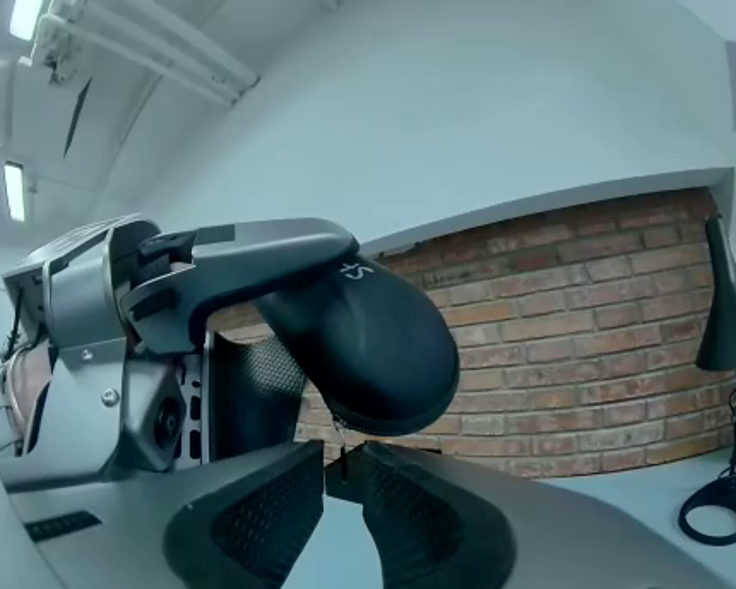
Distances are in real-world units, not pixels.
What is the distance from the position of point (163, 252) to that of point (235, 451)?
0.377ft

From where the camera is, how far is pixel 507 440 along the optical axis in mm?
566

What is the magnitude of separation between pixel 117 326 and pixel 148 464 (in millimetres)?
62

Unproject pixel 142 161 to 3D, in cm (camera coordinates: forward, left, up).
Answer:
(195.6, 223.0, 142.0)

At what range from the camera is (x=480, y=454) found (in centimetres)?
58.8

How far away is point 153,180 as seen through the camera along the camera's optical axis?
89.52 inches

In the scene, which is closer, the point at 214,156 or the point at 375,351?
the point at 375,351

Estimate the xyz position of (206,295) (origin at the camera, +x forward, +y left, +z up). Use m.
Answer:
(0.112, 0.078, 0.001)

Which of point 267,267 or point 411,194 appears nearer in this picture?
point 267,267

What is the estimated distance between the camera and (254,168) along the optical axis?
1.149 m

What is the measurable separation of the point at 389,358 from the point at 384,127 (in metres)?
0.904

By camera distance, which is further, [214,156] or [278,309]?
[214,156]

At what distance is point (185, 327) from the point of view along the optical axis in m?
0.113

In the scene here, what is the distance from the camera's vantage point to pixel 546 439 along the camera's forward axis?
52.3 cm

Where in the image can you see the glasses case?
(368, 341)

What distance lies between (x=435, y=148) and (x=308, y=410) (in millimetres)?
951

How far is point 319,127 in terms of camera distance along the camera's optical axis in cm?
97.1

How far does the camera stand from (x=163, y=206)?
5.952ft
